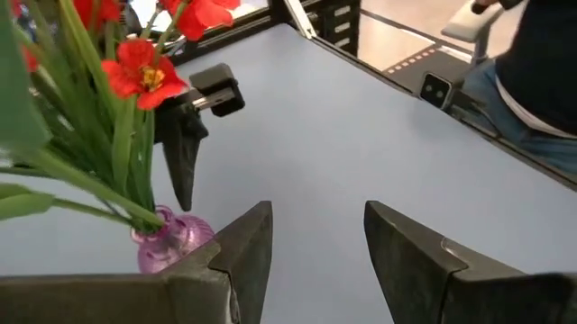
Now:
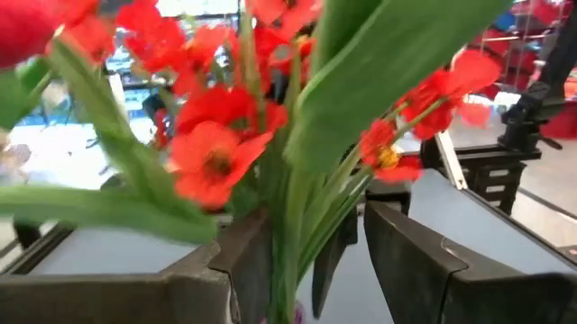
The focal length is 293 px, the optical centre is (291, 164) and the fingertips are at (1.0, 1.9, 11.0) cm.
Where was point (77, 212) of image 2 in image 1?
out of view
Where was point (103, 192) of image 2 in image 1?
out of view
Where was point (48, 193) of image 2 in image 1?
out of view
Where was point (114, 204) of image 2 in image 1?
out of view
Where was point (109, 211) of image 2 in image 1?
out of view
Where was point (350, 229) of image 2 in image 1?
[193, 127]
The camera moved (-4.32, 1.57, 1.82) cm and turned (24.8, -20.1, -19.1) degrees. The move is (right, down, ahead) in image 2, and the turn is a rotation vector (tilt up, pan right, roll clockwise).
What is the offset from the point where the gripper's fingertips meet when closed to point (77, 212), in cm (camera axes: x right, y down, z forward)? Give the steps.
Match in image 1: out of view, so can't triangulate
Depth ≈ 9.8 cm
Right of the camera = (x - centre x) · depth / focal length = (77 - 291) · 9.8 / 293 = -7.2 cm
Down from the camera = (y - centre y) · depth / focal length = (212 - 164) · 9.8 / 293 = 1.6 cm
Offset = (right, down, depth) - fingertips = (-7.2, 1.6, 9.8) - (1.0, 1.9, 11.0) = (-8.2, -0.3, -1.2) cm
Between the fingers? no
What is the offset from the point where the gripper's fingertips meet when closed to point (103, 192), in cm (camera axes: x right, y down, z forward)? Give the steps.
Match in image 1: out of view, so can't triangulate
Depth ≈ 10.3 cm
Right of the camera = (x - centre x) · depth / focal length = (103 - 291) · 10.3 / 293 = -6.6 cm
Down from the camera = (y - centre y) · depth / focal length = (192 - 164) · 10.3 / 293 = 1.0 cm
Offset = (right, down, depth) - fingertips = (-6.6, 1.0, 10.3) - (1.0, 1.9, 11.0) = (-7.6, -0.9, -0.7) cm
Between the fingers? no
